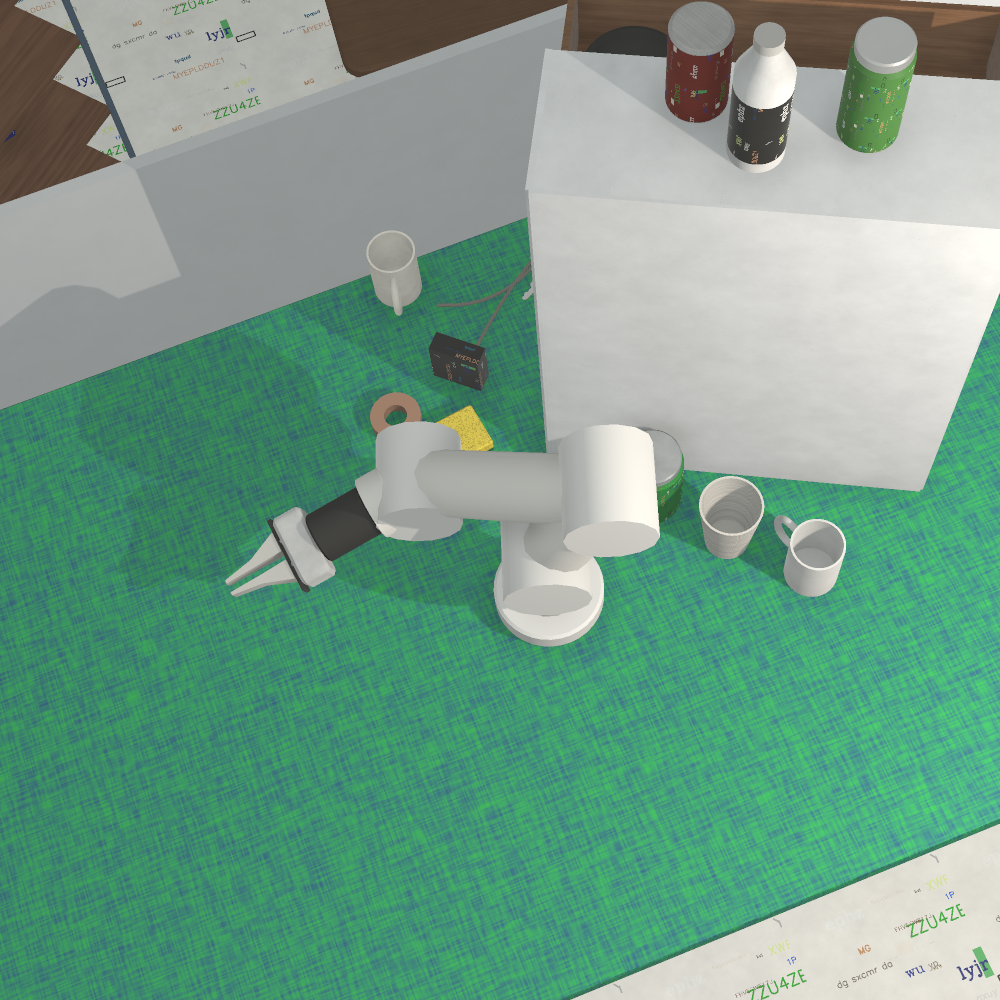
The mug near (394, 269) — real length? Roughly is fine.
approximately 0.1 meters
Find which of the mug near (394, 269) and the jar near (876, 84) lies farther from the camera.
the mug
